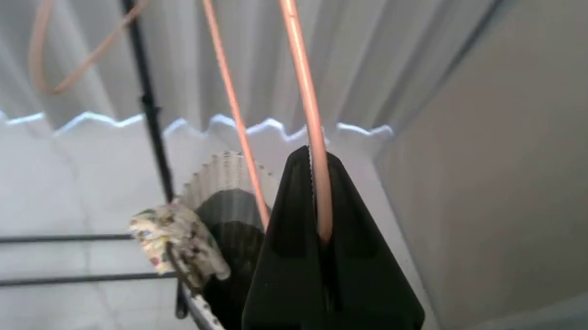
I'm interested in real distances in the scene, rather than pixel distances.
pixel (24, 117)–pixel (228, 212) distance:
1030 millimetres
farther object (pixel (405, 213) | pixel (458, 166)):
pixel (405, 213)
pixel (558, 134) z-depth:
828 millimetres
